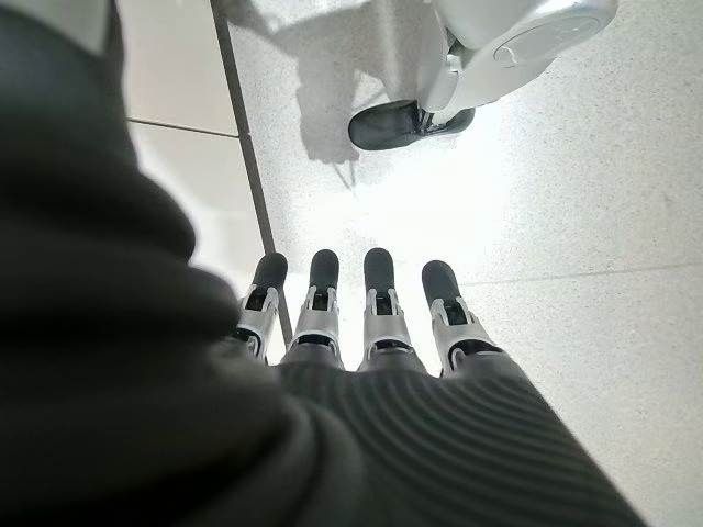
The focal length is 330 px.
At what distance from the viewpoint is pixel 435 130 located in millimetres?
471

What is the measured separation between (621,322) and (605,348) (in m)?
0.049

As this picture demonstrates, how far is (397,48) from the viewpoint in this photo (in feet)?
1.494

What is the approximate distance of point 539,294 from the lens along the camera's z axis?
1.691 ft

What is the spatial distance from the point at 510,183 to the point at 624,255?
20.2cm

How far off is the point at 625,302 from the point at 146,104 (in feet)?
2.268

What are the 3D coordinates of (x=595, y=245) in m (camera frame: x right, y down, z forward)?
(0.411, -0.030, 0.484)

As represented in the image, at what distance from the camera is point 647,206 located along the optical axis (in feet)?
1.507

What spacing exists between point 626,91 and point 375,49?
34.8 cm

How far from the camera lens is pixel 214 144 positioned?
39.4 centimetres

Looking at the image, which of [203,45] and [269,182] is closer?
[203,45]

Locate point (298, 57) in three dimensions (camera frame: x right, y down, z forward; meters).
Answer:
(-0.036, -0.308, 0.481)

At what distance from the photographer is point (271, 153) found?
0.525 m

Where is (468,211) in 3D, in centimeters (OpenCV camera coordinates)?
(22.5, -8.3, 50.1)

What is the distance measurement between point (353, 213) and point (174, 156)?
0.287m

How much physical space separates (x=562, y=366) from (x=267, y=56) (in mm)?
683

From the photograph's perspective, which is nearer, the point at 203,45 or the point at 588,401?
the point at 203,45

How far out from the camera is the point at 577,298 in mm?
508

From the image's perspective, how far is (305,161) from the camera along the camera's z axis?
0.521m

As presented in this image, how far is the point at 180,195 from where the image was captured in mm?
324
